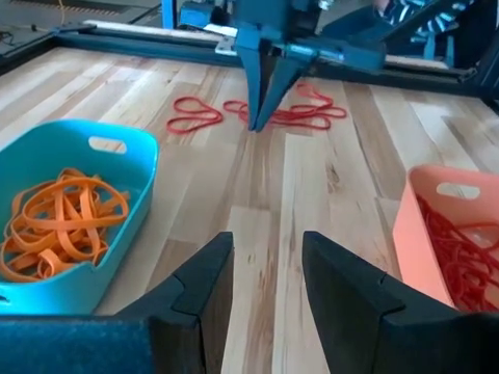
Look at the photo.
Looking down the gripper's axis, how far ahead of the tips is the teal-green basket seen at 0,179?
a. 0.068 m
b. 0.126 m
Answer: b. 0.126 m
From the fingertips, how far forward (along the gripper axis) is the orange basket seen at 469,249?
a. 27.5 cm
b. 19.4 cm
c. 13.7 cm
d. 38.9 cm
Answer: c. 13.7 cm
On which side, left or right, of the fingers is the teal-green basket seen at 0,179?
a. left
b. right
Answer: a. left
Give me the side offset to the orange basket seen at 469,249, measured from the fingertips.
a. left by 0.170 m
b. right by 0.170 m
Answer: b. right by 0.170 m
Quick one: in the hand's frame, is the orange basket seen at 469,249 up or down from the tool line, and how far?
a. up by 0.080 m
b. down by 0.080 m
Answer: b. down by 0.080 m
